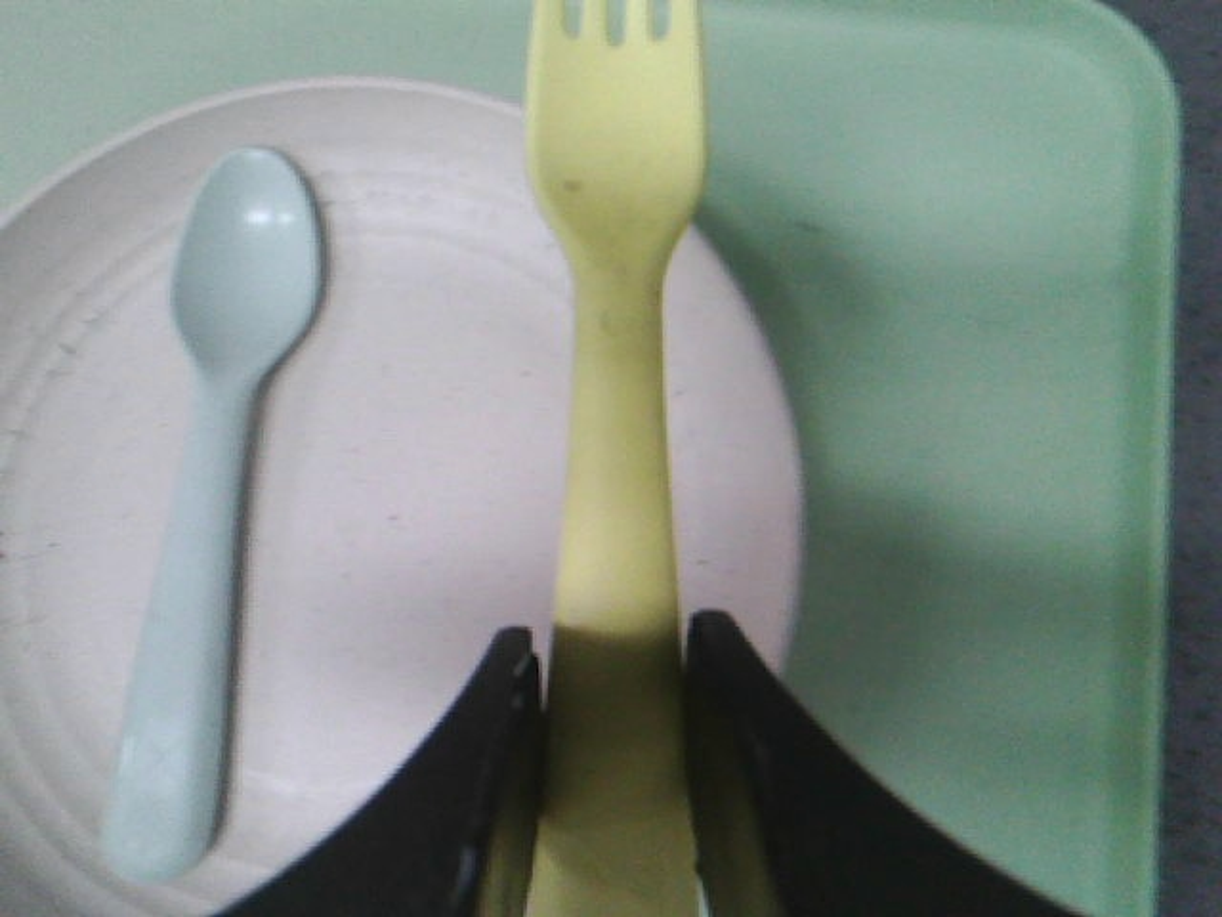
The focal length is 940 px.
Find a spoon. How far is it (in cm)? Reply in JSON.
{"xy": [209, 476], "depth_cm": 21.9}
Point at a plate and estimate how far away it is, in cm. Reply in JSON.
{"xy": [421, 574], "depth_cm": 21.6}
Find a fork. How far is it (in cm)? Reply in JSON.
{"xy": [615, 342], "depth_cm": 12.4}
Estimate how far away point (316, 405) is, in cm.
22.4
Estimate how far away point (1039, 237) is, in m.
0.23
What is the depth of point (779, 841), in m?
0.07
